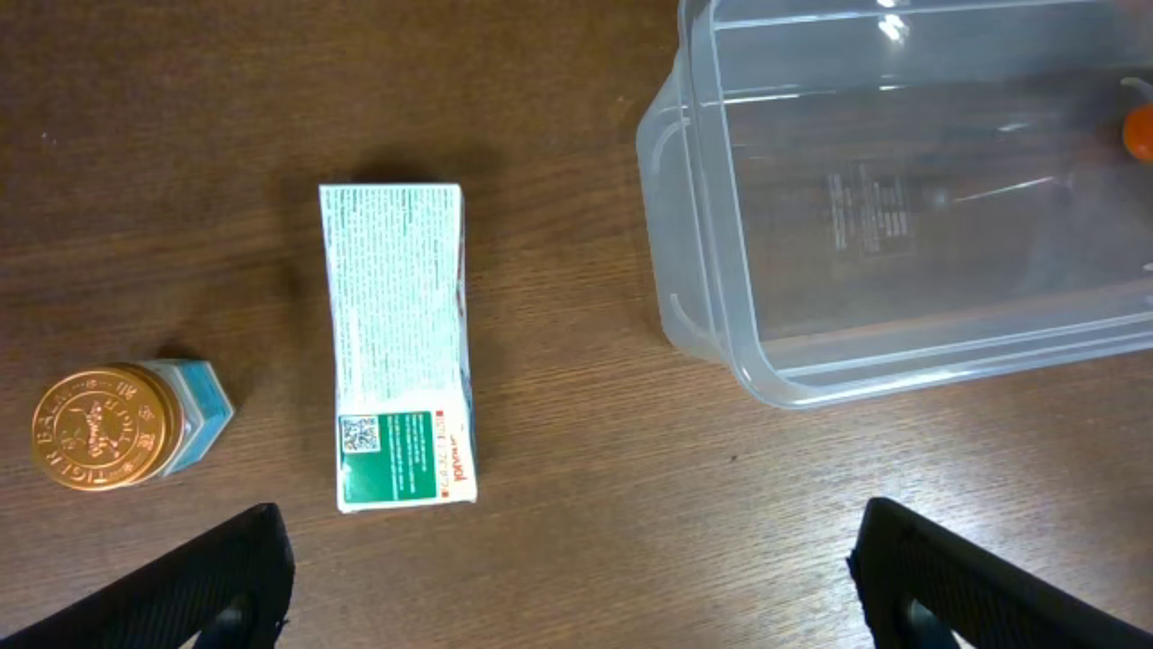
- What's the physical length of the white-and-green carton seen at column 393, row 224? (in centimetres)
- About 11.7 centimetres
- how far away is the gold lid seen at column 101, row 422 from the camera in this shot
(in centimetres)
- About 17.8 centimetres
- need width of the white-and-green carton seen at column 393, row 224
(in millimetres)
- About 46 millimetres
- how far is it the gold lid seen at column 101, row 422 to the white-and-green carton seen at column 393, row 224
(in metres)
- About 0.109 metres
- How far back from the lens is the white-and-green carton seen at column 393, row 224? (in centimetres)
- About 21.3 centimetres
